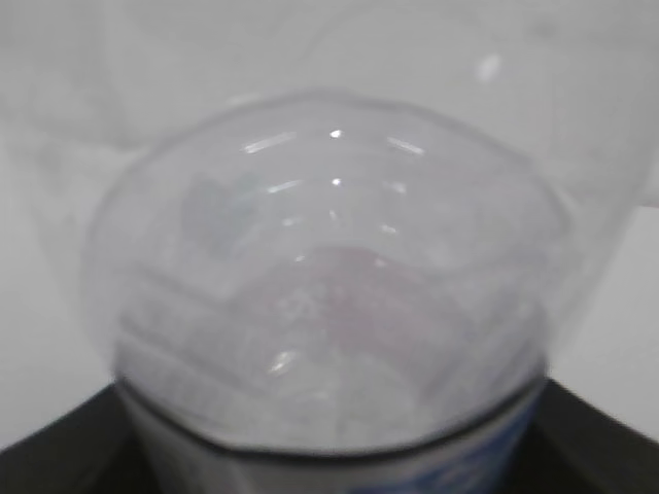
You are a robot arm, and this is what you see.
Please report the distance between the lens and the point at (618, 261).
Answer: 32.4 cm
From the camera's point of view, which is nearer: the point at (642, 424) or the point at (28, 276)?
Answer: the point at (642, 424)
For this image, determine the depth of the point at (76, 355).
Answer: 25.6 cm
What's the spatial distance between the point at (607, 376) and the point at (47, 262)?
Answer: 31.7 cm
